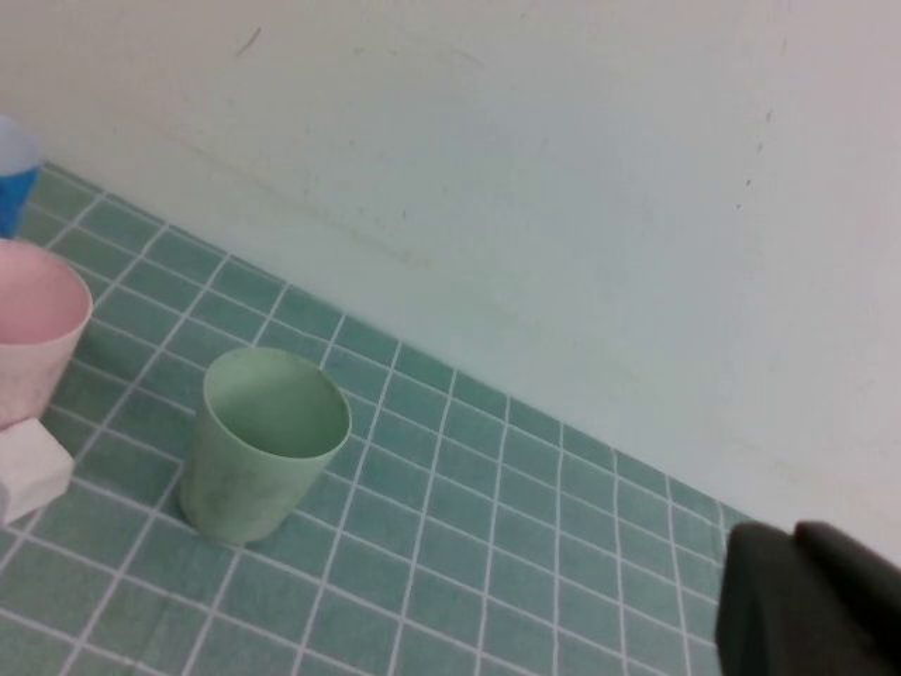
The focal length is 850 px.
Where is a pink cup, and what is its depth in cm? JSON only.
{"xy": [45, 299], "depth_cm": 43.9}
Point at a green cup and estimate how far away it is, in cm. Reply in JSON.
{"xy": [273, 418], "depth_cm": 48.7}
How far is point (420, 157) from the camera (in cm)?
60.5
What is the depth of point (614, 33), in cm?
54.0
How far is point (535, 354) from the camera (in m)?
0.682
